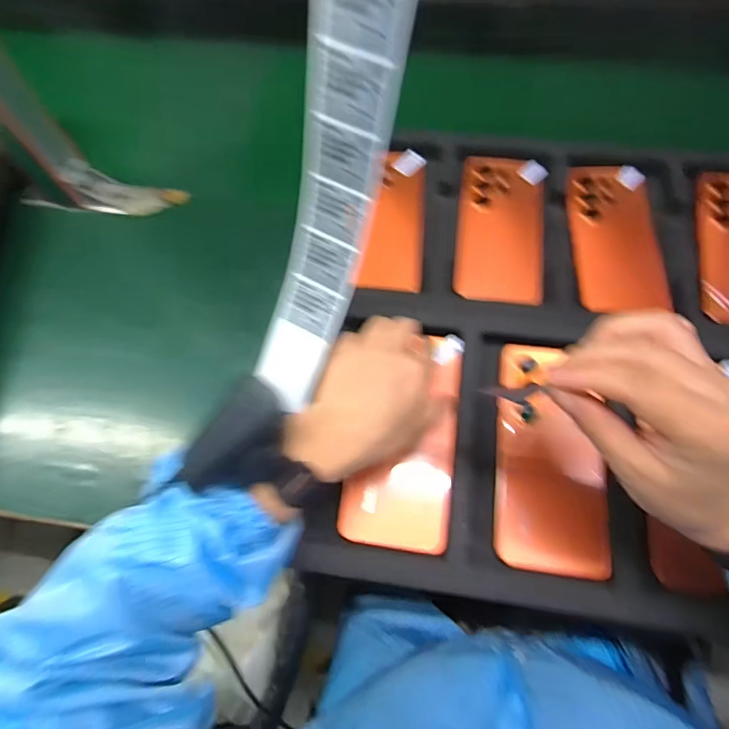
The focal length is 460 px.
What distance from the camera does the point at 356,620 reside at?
0.544m

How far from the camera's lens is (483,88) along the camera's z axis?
0.850 metres

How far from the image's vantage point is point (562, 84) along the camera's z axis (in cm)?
76.6

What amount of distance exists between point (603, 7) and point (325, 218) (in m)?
0.709

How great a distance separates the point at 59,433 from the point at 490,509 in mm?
421

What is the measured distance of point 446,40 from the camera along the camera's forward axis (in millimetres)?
849

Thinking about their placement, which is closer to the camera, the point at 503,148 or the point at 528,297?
the point at 528,297

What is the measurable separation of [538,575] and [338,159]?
1.019 ft

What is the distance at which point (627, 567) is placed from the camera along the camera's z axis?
12.75 inches

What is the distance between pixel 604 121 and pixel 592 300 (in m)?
0.489

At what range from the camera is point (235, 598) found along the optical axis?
0.258 metres

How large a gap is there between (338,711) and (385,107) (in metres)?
0.378

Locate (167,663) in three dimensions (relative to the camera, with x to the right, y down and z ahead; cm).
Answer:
(-11.0, 16.7, 25.6)

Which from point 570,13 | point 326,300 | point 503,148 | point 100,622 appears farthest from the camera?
point 570,13

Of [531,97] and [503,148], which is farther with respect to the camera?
[531,97]

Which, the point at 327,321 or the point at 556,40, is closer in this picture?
the point at 327,321

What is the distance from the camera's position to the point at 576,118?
2.510 feet

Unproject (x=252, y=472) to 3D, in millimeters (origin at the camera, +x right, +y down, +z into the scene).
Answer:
(-64, 62, 264)

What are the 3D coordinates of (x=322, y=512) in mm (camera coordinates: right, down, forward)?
(-32, 112, 349)

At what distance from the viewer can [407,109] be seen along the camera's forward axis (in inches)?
36.74

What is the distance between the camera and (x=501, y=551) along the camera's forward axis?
336 millimetres

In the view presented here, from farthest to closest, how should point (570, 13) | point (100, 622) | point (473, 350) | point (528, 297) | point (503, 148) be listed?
point (570, 13)
point (503, 148)
point (528, 297)
point (473, 350)
point (100, 622)

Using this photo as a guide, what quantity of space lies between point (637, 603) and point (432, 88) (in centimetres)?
91.4
